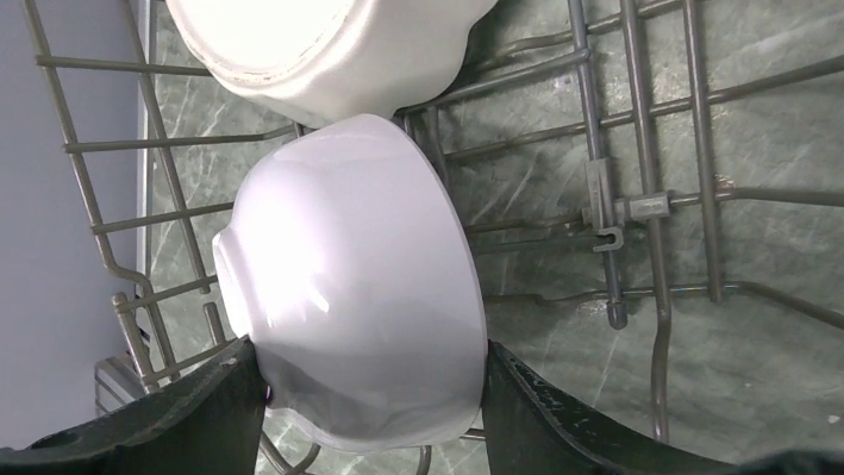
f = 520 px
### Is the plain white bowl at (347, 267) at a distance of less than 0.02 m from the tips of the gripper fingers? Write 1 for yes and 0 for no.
0

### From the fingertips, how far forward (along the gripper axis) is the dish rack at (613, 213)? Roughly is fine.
~5 cm

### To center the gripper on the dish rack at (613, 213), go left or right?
Right

